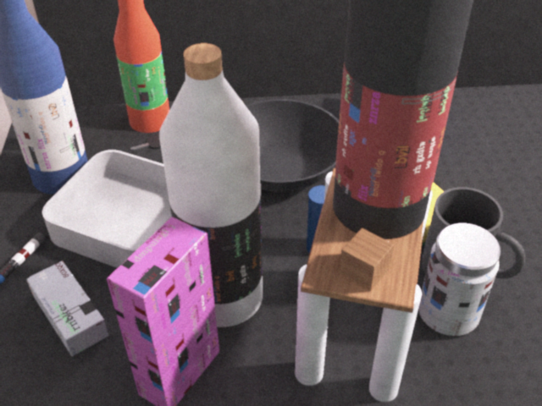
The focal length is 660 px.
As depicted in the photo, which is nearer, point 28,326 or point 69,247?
point 28,326

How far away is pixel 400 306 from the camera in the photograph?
54.3 centimetres

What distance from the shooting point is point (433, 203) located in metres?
0.806

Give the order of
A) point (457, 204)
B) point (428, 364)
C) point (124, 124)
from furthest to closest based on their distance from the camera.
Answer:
point (124, 124), point (457, 204), point (428, 364)

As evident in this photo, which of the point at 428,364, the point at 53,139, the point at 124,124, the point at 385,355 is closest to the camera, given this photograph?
the point at 385,355

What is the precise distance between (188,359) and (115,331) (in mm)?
120

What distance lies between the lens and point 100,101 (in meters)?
1.314

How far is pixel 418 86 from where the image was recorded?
1.583ft

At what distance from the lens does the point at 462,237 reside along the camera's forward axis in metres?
0.656

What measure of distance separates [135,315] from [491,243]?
0.349 metres

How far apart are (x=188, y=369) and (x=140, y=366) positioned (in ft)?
0.173

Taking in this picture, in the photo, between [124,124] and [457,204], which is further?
[124,124]

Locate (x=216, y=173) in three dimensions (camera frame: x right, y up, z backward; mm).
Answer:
(-47, 25, -564)

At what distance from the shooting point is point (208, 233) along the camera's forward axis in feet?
2.016

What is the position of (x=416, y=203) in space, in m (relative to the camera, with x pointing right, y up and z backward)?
(0.126, 0.000, -0.573)

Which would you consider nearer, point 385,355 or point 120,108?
point 385,355

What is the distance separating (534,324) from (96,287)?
48.8cm

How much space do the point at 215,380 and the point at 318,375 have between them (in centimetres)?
10.4

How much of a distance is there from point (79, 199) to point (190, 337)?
12.55 inches

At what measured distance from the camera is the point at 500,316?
723 millimetres

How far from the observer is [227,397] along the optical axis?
25.77 inches

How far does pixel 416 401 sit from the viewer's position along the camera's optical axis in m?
0.651

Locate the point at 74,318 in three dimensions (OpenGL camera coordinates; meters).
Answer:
(-0.204, -0.120, -0.688)
